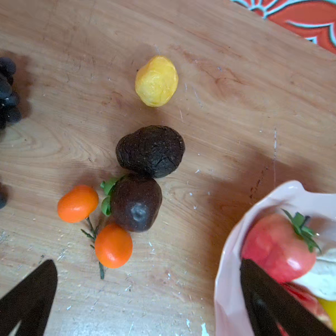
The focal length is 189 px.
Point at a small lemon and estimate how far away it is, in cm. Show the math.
Pixel: (157, 80)
Endpoints: (143, 66), (171, 97)
Size in pixels = sqrt((171 - 143)^2 + (97 - 66)^2) = 42 px
Actual size: about 5.0 cm
Distance from the camera = focal length * actual size / size in pixels = 189 * 5.0 / 42 = 22.5 cm
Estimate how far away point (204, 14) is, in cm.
31.5
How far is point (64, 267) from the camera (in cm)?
21.6
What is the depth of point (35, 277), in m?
0.078
